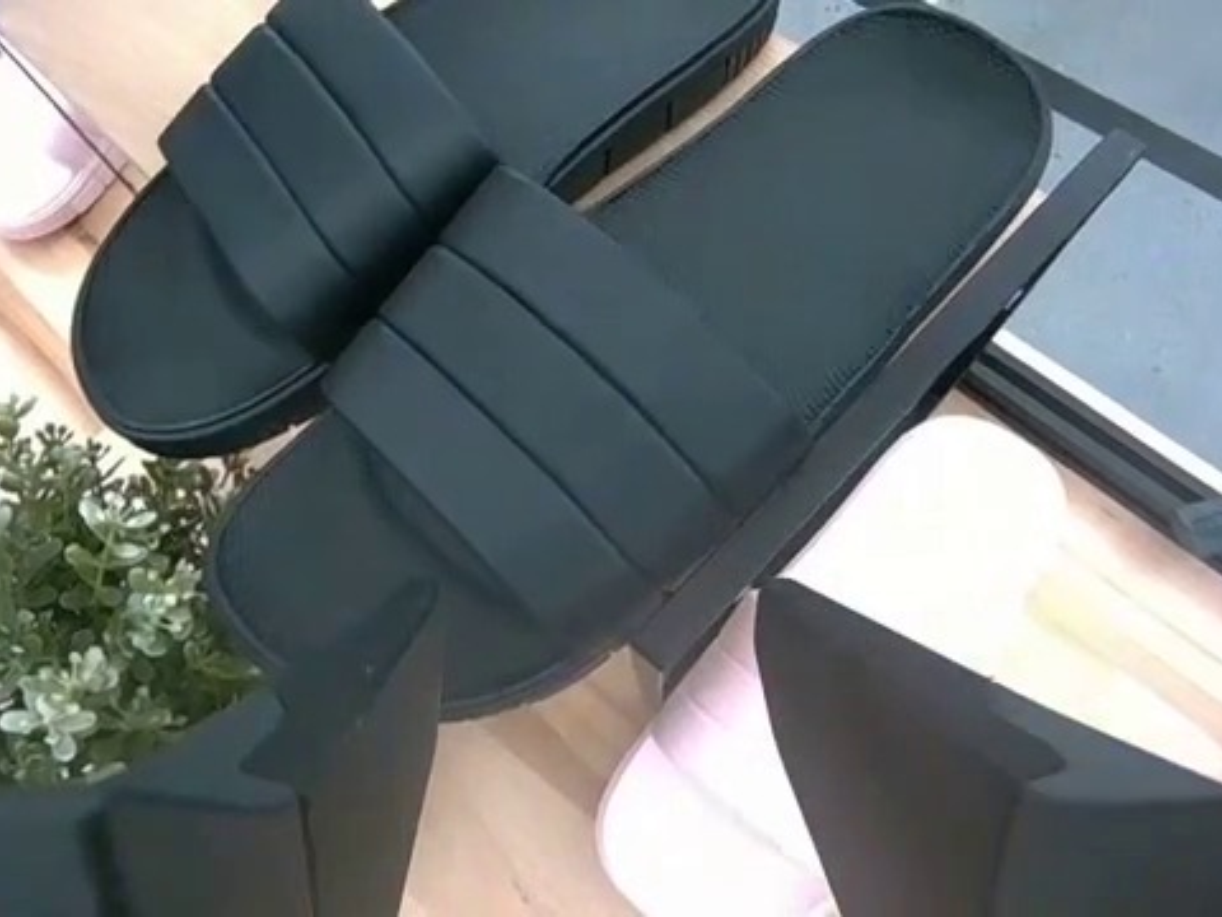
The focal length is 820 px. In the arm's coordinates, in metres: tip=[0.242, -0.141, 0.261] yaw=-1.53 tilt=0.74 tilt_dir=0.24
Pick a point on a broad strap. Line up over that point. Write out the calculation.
Broad strap: pixel (327, 154)
Where the gripper would land: (662, 716)
Error right in the picture ≈ -0.080 m
Error up in the picture ≈ 0.141 m
Picture right, in the arm's axes = (cos(yaw), sin(yaw)) = (cos(-1.53), sin(-1.53)) = (0.041, -0.999)
Picture up, in the arm's axes = (-sin(yaw), cos(yaw)) = (0.999, 0.041)
Move = error right × picture right + error up × picture up = -0.080 × (0.041, -0.999) + 0.141 × (0.999, 0.041) = (0.138, 0.086) m
New position = tip + move = (0.242, -0.141) + (0.138, 0.086) = (0.380, -0.055) m
Distance to move = √(0.138² + 0.086²) = 0.163 m
Already lined up (within 0.02 m)? 0.163 ≥ 0.02, so no
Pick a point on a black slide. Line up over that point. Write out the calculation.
Black slide: pixel (599, 378)
Where the gripper would land: (662, 716)
Error right in the picture ≈ -0.006 m
Error up in the picture ≈ 0.067 m
Picture right, in the arm's axes = (cos(yaw), sin(yaw)) = (cos(-1.53), sin(-1.53)) = (0.041, -0.999)
Picture up, in the arm's axes = (-sin(yaw), cos(yaw)) = (0.999, 0.041)
Move = error right × picture right + error up × picture up = -0.006 × (0.041, -0.999) + 0.067 × (0.999, 0.041) = (0.067, 0.009) m
New position = tip + move = (0.242, -0.141) + (0.067, 0.009) = (0.309, -0.132) m
Distance to move = √(0.067² + 0.009²) = 0.068 m
Already lined up (within 0.02 m)? 0.068 ≥ 0.02, so no
